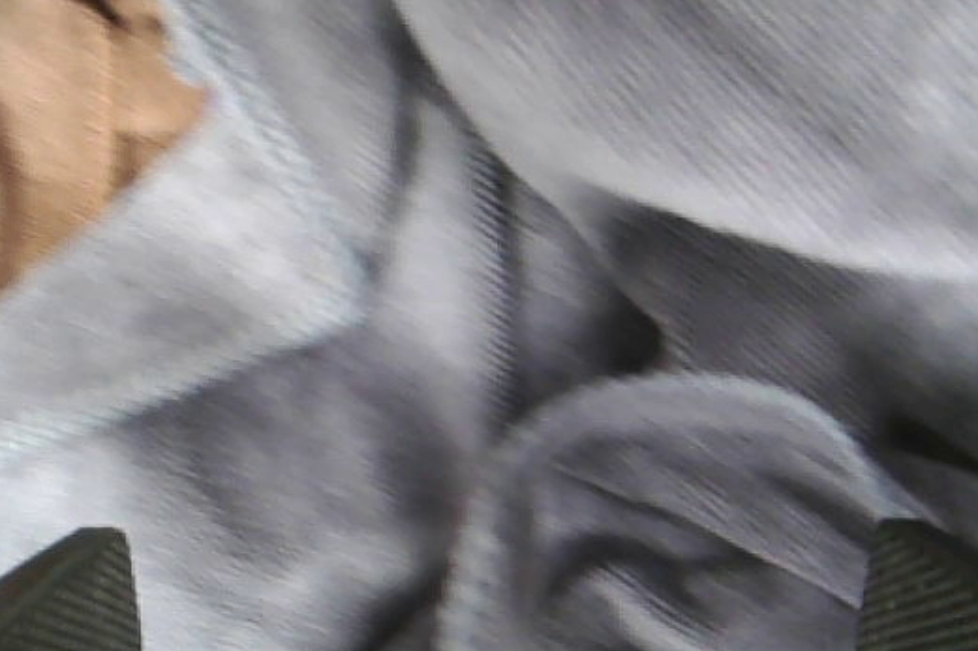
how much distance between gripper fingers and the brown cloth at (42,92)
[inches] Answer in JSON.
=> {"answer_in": 5.1}
